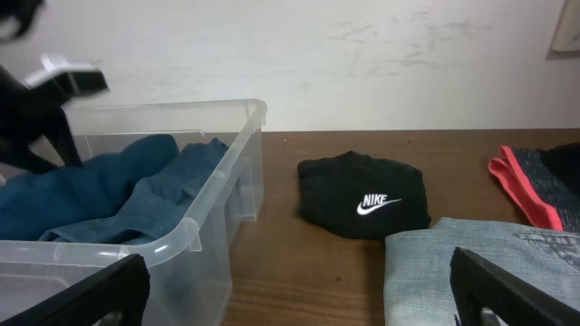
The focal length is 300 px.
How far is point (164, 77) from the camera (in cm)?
61.3
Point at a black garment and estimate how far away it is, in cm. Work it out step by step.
Position in the image: (361, 190)
Edge pixels: (301, 198), (424, 192)
Size in the image = sqrt((424 - 301)^2 + (198 - 192)^2) = 123 px
Physical size: about 15.3 cm
Depth = focal length * physical size / size in the image = 300 * 15.3 / 123 = 37.3 cm
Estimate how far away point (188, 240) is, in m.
0.17
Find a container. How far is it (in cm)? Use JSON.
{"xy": [43, 266], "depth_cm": 17.0}
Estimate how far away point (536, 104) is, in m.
0.52
